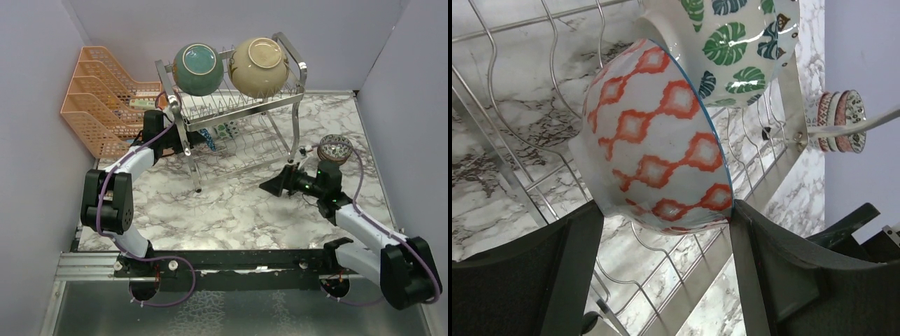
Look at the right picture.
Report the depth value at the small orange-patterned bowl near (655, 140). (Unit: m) 0.111
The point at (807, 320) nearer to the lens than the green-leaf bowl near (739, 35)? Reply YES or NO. YES
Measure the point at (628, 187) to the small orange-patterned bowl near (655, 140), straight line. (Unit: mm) 25
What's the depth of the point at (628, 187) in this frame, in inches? 4.8
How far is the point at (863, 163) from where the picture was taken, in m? 0.702
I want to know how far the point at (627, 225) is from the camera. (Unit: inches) 10.8
